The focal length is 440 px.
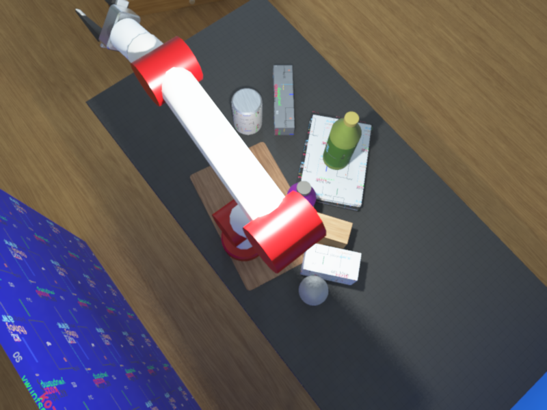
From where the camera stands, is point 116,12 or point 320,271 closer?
point 116,12

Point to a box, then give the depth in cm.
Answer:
(283, 100), 114.7 cm

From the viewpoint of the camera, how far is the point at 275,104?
1.14 metres

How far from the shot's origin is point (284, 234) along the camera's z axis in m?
0.59

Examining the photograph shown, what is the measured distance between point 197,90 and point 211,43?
610 millimetres

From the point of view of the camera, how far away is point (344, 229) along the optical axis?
1.01 meters

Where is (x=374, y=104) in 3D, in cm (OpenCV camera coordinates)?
(47.7, -47.7, 208.9)

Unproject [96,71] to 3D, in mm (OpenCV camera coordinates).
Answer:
(-840, -635, 2100)

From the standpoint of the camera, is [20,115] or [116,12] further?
[20,115]

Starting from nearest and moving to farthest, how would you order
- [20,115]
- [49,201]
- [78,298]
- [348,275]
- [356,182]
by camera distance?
[348,275], [356,182], [78,298], [49,201], [20,115]

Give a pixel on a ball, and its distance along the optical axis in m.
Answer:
(313, 290), 0.970 m

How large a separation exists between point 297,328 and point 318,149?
1.441 ft

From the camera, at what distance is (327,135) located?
113.2 centimetres

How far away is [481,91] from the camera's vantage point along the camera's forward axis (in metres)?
2.13

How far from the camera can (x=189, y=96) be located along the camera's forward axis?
2.263 feet

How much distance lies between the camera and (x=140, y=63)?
70.7cm

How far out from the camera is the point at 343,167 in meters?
1.10

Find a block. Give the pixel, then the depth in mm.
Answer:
[335,231], 1009 mm

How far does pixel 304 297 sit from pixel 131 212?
1.15m

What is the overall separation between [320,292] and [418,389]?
0.30 m

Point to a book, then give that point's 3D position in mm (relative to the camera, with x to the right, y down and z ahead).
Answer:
(329, 179), at (140, -63, 1095)
